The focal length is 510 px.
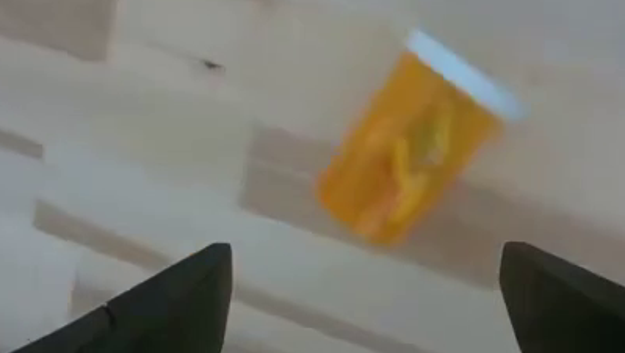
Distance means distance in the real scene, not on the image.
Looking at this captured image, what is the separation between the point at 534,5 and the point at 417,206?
3.38 inches

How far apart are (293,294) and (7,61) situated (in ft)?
0.566

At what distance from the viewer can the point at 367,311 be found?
22.1cm

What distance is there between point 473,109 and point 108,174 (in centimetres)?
16.5

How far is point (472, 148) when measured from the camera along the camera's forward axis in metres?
0.196

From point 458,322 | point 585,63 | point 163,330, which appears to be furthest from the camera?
point 458,322

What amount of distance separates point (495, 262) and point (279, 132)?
4.06 inches

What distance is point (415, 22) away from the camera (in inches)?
7.63

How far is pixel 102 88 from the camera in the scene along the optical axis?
0.756 feet

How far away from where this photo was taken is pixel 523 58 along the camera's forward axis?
187 millimetres

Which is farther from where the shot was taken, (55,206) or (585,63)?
(55,206)

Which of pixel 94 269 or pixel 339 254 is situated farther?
pixel 94 269

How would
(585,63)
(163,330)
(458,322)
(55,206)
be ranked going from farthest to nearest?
(55,206)
(458,322)
(585,63)
(163,330)

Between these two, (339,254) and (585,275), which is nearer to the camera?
(585,275)

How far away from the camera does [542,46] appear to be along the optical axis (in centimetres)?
18.5

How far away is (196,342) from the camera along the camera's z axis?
3.33 inches

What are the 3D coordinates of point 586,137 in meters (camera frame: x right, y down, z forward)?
(0.102, -0.015, 0.188)

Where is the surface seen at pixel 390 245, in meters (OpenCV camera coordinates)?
(0.033, 0.029, 0.213)

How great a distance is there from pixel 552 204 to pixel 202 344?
156 millimetres

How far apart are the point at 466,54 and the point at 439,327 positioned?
0.113m

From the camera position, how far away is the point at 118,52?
0.225m

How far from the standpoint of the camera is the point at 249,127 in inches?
8.56

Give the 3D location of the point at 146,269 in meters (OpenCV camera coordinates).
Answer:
(-0.079, 0.044, 0.243)
